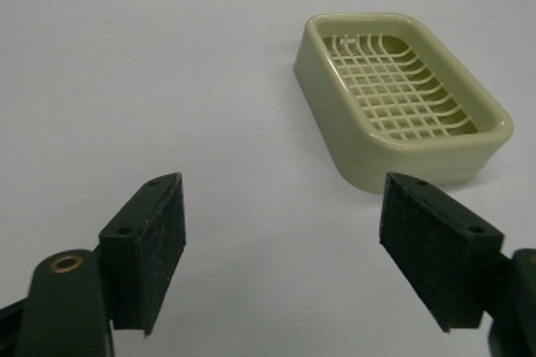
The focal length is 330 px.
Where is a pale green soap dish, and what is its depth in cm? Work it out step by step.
Location: (413, 121)
Edge pixels: (307, 24), (463, 181)
Apparent span = sqrt((463 - 307)^2 + (181 - 24)^2) = 221 px
Physical span ≈ 12.9 cm
Depth = focal length * physical span / apparent span = 330 * 12.9 / 221 = 19.3 cm
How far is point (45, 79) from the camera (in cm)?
20.4
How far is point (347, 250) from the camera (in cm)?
15.0
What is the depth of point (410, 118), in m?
0.183
